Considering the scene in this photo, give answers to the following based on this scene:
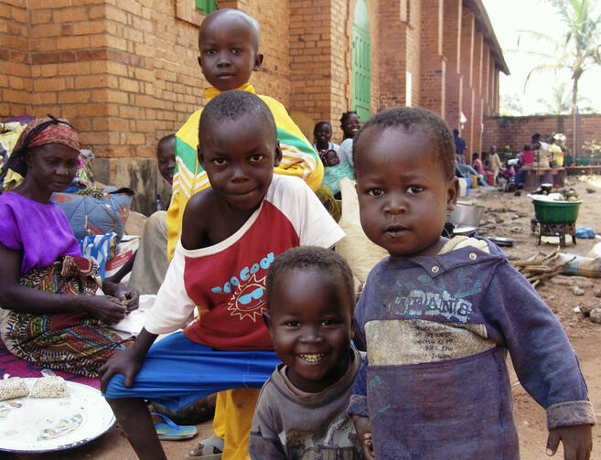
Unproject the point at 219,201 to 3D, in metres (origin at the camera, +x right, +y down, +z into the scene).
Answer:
(-0.27, -0.10, 1.84)

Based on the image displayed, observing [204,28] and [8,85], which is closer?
[204,28]

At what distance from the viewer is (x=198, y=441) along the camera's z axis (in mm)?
2750

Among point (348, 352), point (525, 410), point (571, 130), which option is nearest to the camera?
point (348, 352)

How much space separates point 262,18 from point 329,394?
7.04m

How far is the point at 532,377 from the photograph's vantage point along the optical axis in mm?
1354

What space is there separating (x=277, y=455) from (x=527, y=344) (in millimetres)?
828

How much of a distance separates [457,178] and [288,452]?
970 millimetres

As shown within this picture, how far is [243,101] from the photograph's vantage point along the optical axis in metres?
1.75

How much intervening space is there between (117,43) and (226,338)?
12.0 ft

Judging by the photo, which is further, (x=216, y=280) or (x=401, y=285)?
(x=216, y=280)

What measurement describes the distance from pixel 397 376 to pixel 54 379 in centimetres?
197

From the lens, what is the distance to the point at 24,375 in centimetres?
294

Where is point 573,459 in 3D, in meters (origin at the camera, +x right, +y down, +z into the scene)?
(0.62, 0.52, 1.25)

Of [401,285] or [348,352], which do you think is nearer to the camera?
[401,285]

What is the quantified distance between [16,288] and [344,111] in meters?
7.47

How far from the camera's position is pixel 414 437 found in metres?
1.39

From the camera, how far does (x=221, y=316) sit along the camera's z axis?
1.89m

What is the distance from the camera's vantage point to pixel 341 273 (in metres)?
1.71

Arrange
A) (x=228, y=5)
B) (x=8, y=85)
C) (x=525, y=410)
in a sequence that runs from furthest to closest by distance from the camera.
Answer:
(x=228, y=5)
(x=8, y=85)
(x=525, y=410)

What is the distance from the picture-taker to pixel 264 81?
8.04 metres

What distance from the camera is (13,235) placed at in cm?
276

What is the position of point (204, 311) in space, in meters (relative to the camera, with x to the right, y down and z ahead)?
(-0.33, 0.28, 1.89)
